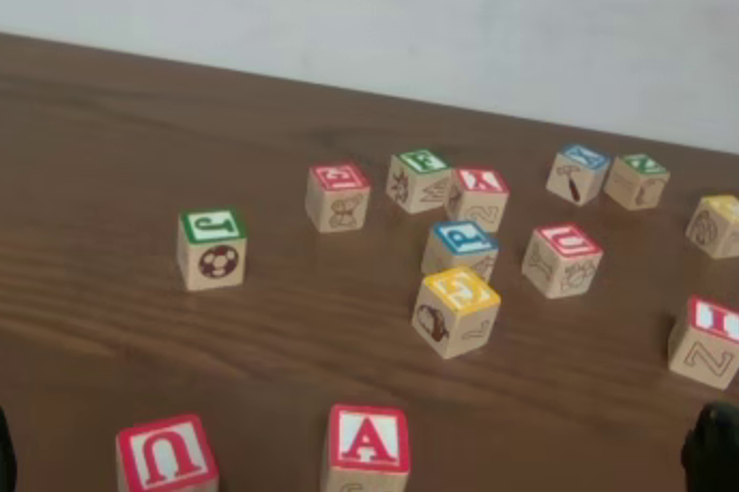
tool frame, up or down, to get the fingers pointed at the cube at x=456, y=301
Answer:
To aim directly at the cube at x=456, y=301, the end effector must shift, in its own frame, down.
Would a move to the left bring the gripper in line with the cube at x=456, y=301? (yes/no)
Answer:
No.
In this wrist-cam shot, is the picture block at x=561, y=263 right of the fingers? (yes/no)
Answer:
Yes.
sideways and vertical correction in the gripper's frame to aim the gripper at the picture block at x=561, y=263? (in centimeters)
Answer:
In the end effector's frame, pointing the fingers straight at the picture block at x=561, y=263 calls for a shift of 12.1 cm to the right and 13.4 cm down.
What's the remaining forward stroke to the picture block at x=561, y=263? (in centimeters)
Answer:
For the fingertips to be even with the picture block at x=561, y=263, the arm must advance 26.4 cm.
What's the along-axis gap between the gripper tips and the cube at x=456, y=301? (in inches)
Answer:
Depth-wise, along the approach, the cube at x=456, y=301 lies in front of the fingers by 8.4 in.
